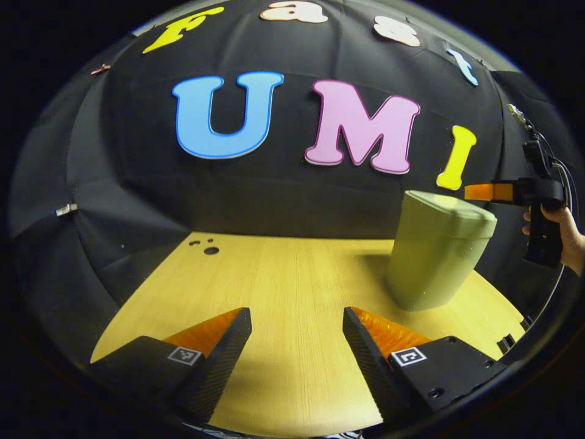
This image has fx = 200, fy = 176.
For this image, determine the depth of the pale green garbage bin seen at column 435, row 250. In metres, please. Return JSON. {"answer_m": 0.285}
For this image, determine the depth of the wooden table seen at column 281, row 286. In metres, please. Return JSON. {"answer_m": 0.471}
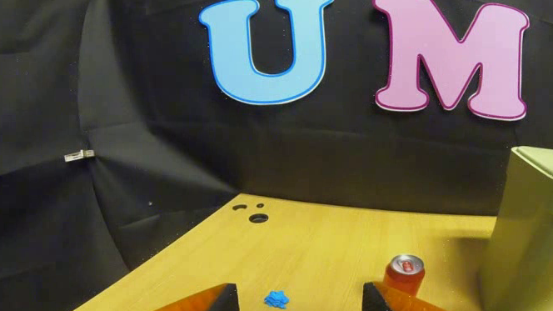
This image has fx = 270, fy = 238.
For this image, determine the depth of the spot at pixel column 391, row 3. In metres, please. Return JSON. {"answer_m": 0.438}
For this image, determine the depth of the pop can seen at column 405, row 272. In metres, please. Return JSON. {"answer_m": 0.316}
